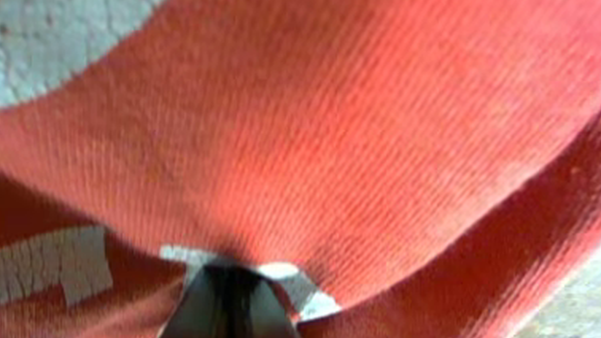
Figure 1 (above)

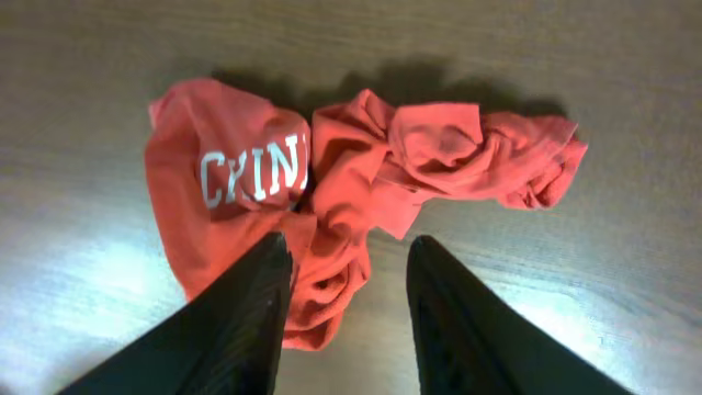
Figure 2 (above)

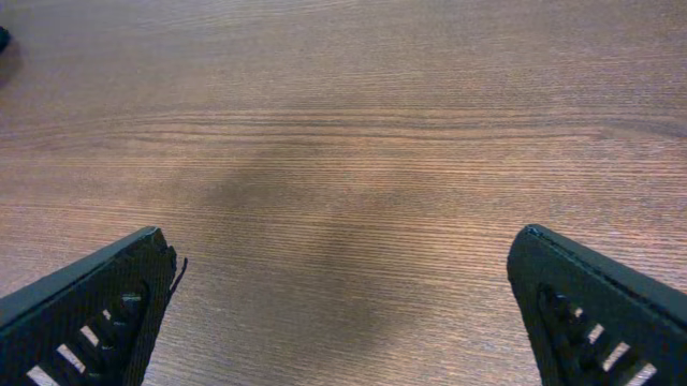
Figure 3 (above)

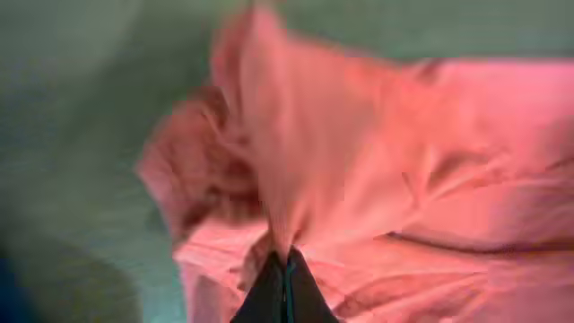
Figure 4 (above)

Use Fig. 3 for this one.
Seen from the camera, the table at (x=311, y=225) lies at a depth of 251 mm.
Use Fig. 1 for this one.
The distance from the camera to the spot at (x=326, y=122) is 79 mm.
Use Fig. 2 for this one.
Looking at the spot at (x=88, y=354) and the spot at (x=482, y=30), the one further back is the spot at (x=88, y=354).
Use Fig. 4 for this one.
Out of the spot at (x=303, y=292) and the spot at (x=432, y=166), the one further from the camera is the spot at (x=432, y=166).
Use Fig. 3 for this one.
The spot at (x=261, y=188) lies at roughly 281 mm from the camera.
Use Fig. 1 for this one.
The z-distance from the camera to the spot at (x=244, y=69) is 74 mm.
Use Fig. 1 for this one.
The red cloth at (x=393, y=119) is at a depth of 81 mm.
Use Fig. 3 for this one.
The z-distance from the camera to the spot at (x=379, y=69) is 330 mm.
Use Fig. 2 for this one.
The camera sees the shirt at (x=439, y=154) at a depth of 265 mm.
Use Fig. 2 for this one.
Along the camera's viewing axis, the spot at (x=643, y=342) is 294 mm out.
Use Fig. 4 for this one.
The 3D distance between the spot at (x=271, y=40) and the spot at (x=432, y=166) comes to 138 mm.
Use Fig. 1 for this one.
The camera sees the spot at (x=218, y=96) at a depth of 76 mm.
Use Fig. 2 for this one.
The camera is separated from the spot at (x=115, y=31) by 356 mm.
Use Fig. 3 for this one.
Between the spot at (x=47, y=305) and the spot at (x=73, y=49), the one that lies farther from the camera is the spot at (x=73, y=49).
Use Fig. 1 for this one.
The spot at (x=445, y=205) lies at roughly 93 mm from the camera.
